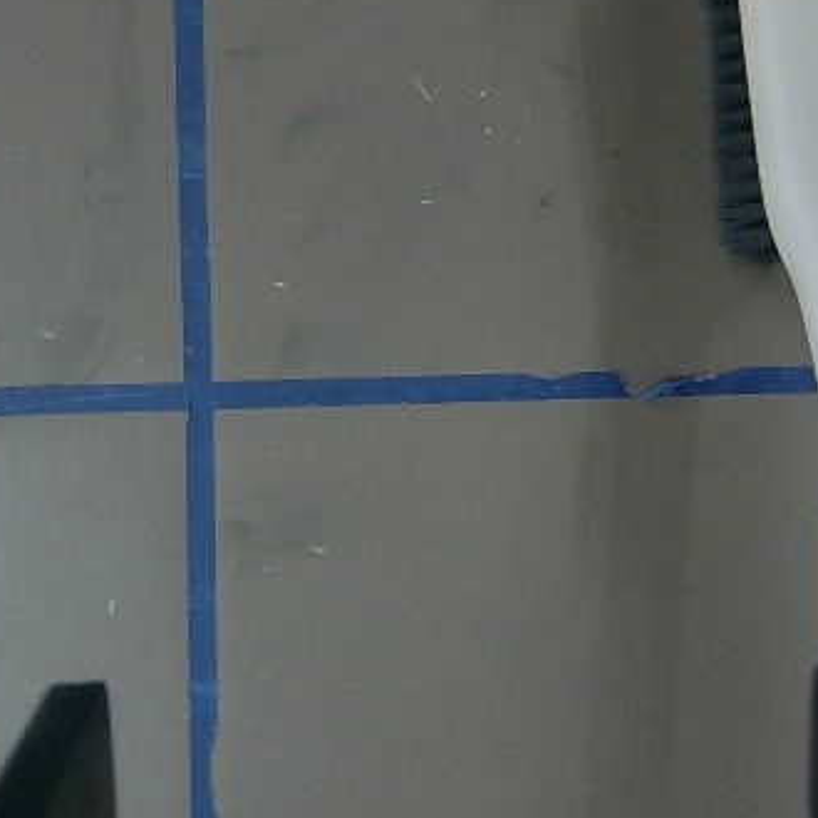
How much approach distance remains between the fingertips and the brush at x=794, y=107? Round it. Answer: Close to 21 cm.
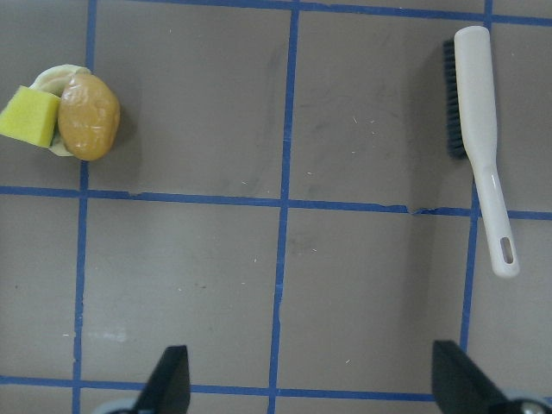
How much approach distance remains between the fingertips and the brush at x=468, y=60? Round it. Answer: Close to 30 cm.
